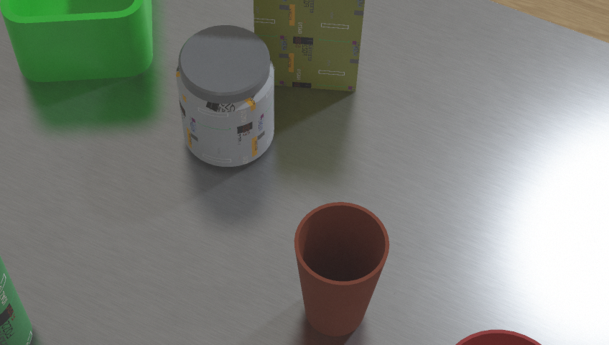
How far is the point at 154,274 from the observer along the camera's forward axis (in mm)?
894

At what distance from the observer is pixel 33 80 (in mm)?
1004

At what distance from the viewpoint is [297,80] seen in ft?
3.276

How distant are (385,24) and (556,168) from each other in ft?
0.752

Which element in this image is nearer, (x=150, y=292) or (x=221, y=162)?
(x=150, y=292)

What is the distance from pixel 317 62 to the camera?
3.195 feet

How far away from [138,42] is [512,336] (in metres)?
0.433

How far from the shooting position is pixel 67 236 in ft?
2.993

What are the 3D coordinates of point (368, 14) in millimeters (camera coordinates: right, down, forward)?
(65, -160, 1062)

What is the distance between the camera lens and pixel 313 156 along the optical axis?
0.964 meters

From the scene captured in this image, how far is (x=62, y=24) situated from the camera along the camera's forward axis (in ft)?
3.087

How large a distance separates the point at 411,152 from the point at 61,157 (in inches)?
12.70

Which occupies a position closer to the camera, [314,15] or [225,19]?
[314,15]

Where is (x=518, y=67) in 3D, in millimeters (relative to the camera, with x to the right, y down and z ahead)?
(210, -104, 1028)

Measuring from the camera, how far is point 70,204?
0.930m

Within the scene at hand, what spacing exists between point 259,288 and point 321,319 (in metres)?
0.074
